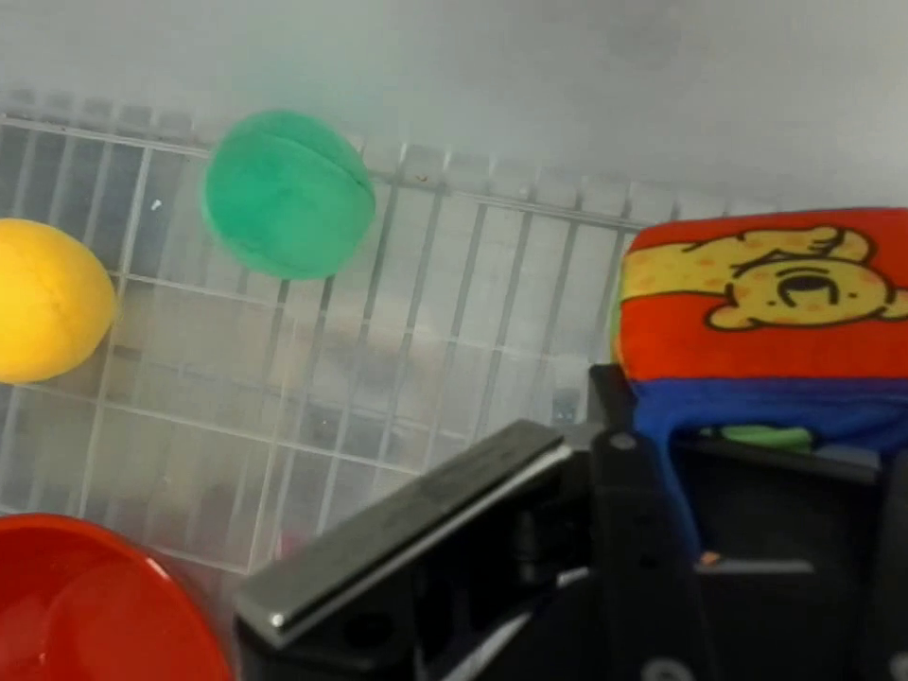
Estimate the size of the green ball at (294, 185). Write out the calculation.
True size ≈ 6.1 cm
Edges: (243, 263), (332, 129)
Apparent size = sqrt((332 - 243)^2 + (263 - 129)^2) = 161 px
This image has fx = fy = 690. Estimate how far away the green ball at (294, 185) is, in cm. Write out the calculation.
Distance = focal length * true size / apparent size = 690 * 6.1 / 161 = 26.1 cm
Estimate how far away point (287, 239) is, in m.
0.255
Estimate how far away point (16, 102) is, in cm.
32.8
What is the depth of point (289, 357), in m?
0.309
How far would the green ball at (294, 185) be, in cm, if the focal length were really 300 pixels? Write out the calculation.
Distance = focal length * true size / apparent size = 300 * 6.1 / 161 = 11.4 cm
